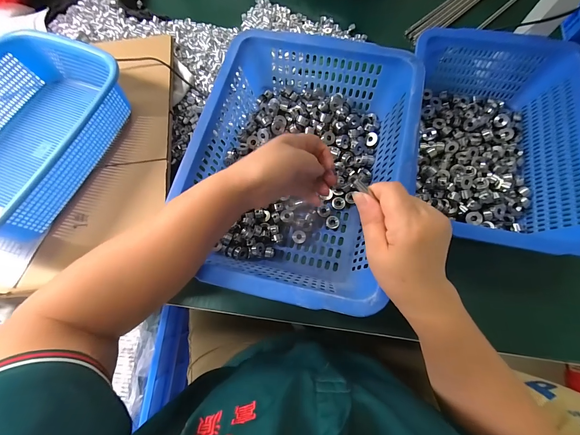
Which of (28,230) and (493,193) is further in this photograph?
(493,193)

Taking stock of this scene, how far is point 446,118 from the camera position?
0.418 metres

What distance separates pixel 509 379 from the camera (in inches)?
9.88

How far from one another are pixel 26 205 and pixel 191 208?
0.696 ft

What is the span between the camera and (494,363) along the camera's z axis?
0.252m

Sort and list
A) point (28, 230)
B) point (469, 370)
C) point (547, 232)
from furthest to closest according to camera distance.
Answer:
point (547, 232)
point (28, 230)
point (469, 370)

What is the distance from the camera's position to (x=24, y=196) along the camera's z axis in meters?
0.293

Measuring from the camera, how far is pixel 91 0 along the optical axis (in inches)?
21.10

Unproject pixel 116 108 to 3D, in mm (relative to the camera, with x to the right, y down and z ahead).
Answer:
(-244, -153, 371)

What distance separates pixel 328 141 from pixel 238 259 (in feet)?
0.715

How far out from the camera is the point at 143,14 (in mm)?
521

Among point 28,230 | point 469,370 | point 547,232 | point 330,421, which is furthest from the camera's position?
point 547,232

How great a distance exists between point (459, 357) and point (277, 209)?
27.5 centimetres

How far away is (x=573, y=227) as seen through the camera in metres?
0.325

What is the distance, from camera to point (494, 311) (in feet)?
1.230

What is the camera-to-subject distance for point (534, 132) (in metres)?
0.408

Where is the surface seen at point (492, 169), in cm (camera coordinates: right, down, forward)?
(30.4, -7.1, 39.6)

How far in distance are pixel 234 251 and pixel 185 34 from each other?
0.430 metres

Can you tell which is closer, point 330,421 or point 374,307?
point 330,421

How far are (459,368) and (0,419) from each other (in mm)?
340

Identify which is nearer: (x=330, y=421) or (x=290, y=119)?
(x=330, y=421)

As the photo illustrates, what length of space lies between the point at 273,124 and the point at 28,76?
38.2 centimetres

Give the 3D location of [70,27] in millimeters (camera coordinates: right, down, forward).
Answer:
(-429, -371, 517)
